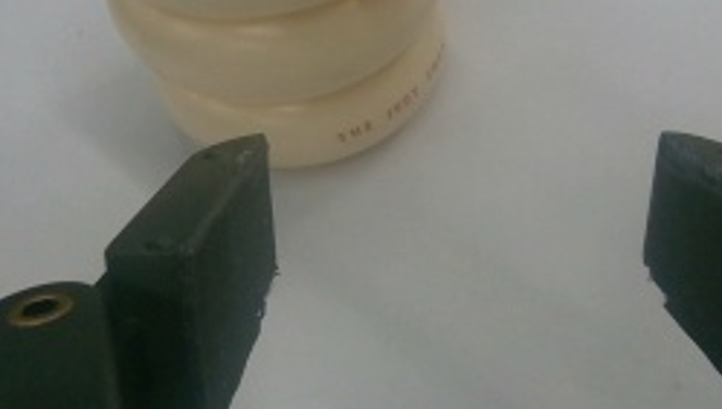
What distance separates the surface at (410, 62) from the surface at (308, 44) in centimetres? Digits only. 3.9
Estimate the distance between the camera and the surface at (265, 364). I need it in centimetres. Digits only. 18.5
Which is the more faraway one, the surface at (610, 294) or the surface at (563, 102)? surface at (563, 102)
Quick one: the surface at (308, 44) nearer the lens than the surface at (297, 187)? yep
Given the surface at (410, 62) and the surface at (187, 274), return the one closer to the camera. surface at (187, 274)
So how far is the surface at (563, 102) from the surface at (265, 364) in centimetres? Digits only. 13.4
Kindly provide the distance between the surface at (610, 294) and the surface at (297, 187). I need it in centimetres. Digits only. 10.6
